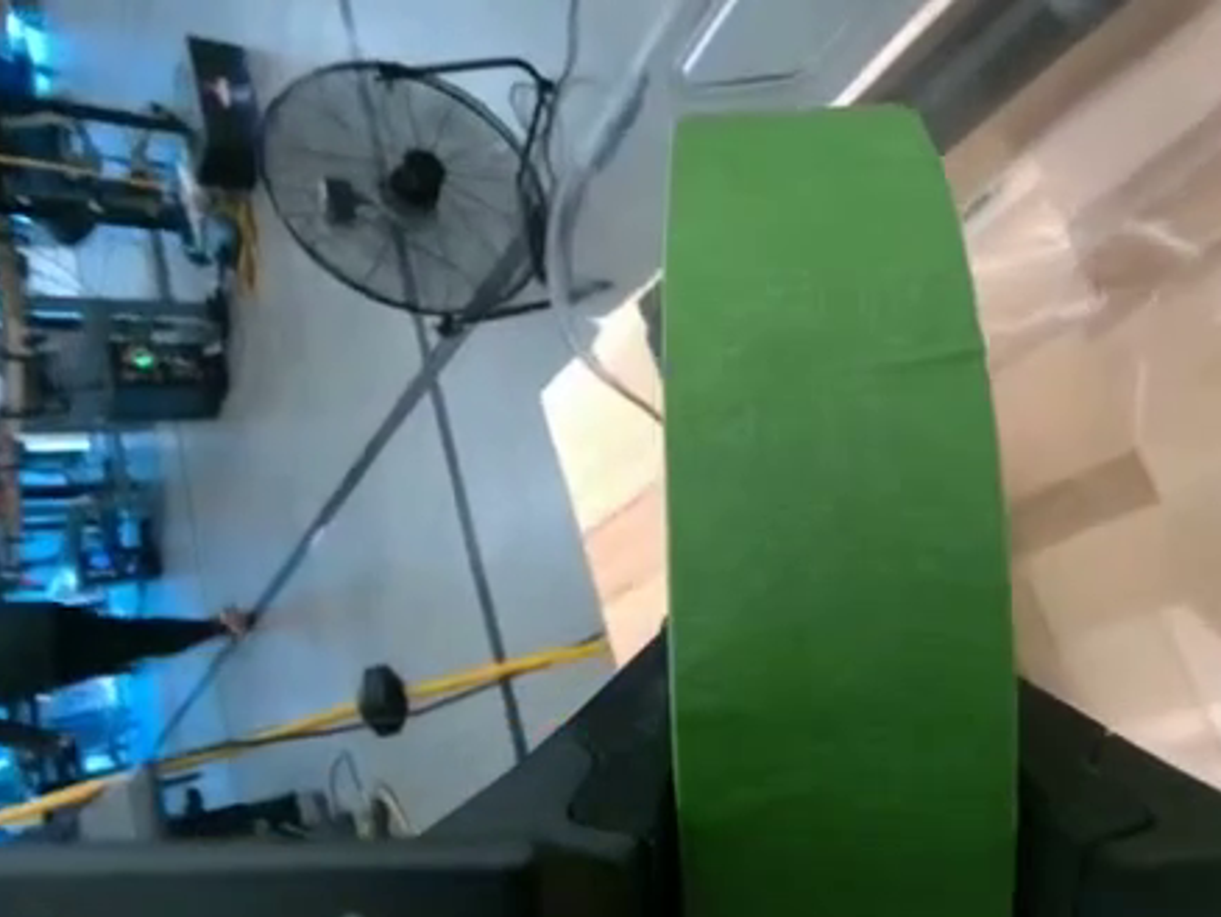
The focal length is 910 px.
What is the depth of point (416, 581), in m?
2.541
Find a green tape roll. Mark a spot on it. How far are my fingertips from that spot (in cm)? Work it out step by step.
Where the fingertips would meet: pixel (813, 668), depth ≈ 11.0 cm
Green tape roll: pixel (837, 419), depth ≈ 7.0 cm
Ahead = object depth − fingertip depth = 7.0 − 11.0 = -4.0 cm
Right of the fingertips ≈ -0.2 cm
Down from the fingertips ≈ -2.6 cm
Distance = √(ahead² + right² + down²) = √((-4.0)² + (-0.2)² + (-2.6)²) = 4.8 cm
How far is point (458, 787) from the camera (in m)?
2.479
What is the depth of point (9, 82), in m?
3.701
